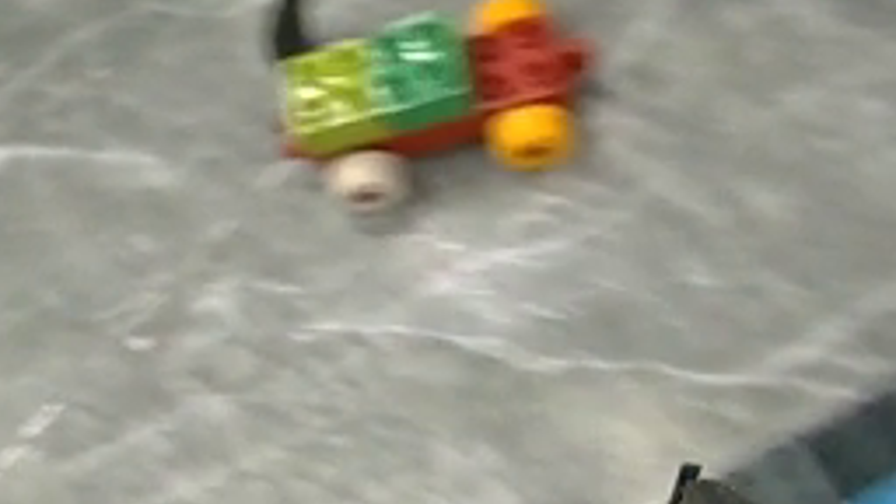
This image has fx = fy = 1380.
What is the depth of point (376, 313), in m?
0.52
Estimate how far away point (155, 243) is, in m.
0.56
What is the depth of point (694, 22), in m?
0.50
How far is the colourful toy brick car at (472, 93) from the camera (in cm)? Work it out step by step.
True span ≈ 11.4 cm
Edges: (283, 143), (588, 63)
Span in pixels = sqrt((588 - 283)^2 + (143 - 63)^2) = 315 px
Distance from the camera = focal length * true span / span in pixels = 1380 * 11.4 / 315 = 49.9 cm
